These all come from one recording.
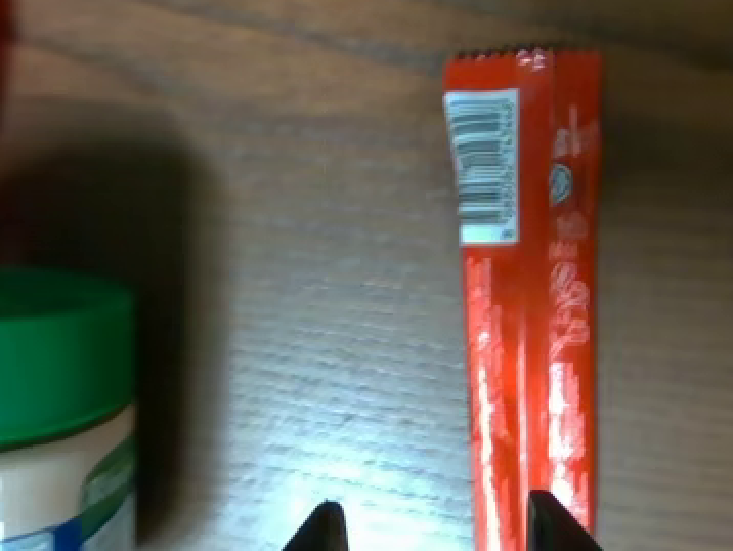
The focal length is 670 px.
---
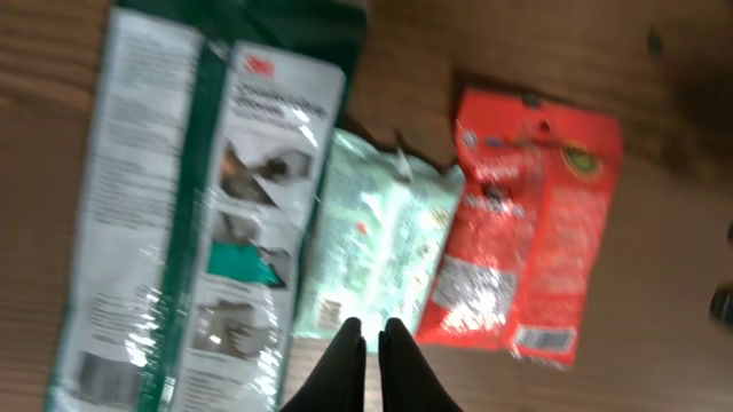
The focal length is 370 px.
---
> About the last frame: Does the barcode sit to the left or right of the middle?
left
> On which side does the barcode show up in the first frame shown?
right
